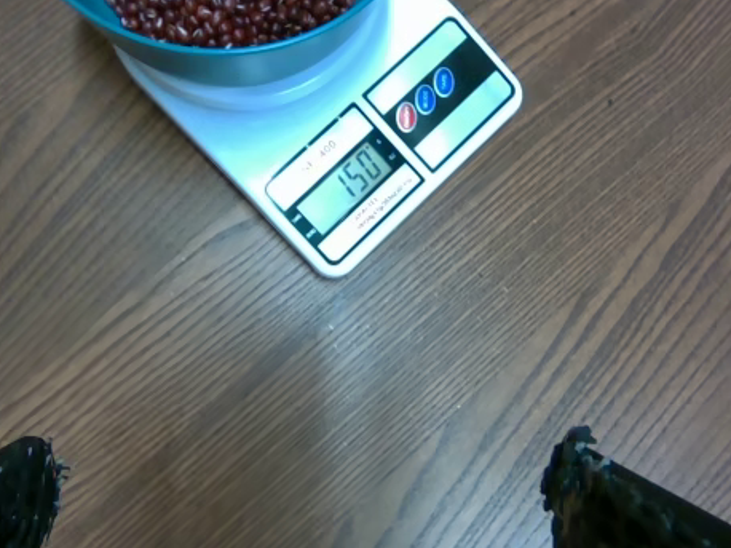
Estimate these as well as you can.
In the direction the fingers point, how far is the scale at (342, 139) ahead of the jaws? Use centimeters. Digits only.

20.3

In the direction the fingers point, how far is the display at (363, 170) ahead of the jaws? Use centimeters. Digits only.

19.8

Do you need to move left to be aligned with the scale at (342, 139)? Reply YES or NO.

NO

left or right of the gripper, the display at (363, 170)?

right

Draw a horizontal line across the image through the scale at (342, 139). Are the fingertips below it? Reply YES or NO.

YES

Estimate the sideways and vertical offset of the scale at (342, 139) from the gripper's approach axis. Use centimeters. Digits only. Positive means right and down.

[1.4, -2.1]

